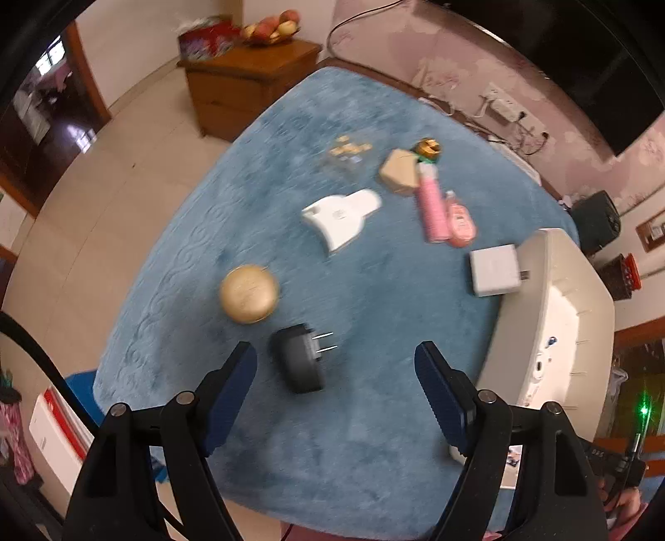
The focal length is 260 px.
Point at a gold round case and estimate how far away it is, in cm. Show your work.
Location: (248, 294)
Opposite edges: (224, 312), (273, 276)
Apparent size = sqrt((273 - 224)**2 + (312 - 276)**2) = 61 px
True size ~ 5.5 cm
Depth = focal length * true size / apparent size = 260 * 5.5 / 61 = 23.4 cm
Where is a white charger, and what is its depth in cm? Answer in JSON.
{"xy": [495, 271], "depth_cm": 25.0}
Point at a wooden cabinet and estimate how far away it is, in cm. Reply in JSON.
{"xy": [249, 79], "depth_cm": 66.4}
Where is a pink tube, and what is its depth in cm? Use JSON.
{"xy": [432, 204], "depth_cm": 27.7}
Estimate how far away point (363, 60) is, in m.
0.874
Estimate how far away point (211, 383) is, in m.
0.078
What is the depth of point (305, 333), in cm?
20.9
